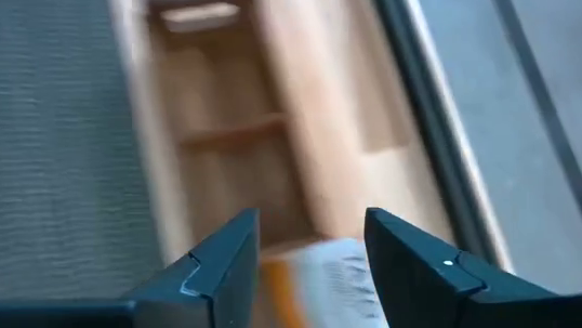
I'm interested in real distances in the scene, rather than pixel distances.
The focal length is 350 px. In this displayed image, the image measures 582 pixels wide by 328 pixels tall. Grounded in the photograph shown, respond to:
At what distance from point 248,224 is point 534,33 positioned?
1.80 m

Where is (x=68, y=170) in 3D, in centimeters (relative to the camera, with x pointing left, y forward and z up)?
(14.7, 22.9, -0.4)

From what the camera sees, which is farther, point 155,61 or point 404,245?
point 155,61

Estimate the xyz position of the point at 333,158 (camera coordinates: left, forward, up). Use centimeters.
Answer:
(-3.2, 26.8, 0.4)

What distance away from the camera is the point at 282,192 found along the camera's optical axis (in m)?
0.25

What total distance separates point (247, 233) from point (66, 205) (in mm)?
194

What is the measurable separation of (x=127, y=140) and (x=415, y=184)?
21.6 cm

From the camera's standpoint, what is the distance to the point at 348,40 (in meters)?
0.29

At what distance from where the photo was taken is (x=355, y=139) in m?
0.28

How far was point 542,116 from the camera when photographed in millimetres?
1392

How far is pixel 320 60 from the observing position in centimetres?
28.3

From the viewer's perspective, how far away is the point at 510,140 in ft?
4.39

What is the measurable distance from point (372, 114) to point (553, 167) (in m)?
1.44

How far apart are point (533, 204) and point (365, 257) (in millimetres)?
1415

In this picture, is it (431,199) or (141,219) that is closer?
(141,219)

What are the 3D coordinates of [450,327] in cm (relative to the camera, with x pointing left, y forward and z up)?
(-2.9, 6.5, -3.0)

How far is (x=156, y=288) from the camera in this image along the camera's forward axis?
0.06 meters

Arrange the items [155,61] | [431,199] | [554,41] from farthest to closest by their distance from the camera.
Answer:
[554,41]
[431,199]
[155,61]

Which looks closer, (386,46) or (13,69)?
(13,69)

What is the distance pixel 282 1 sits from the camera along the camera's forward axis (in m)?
0.29

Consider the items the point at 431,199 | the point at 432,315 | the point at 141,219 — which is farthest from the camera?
the point at 431,199

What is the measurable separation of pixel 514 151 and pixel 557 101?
317mm

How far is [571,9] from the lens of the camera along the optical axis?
153.1 centimetres
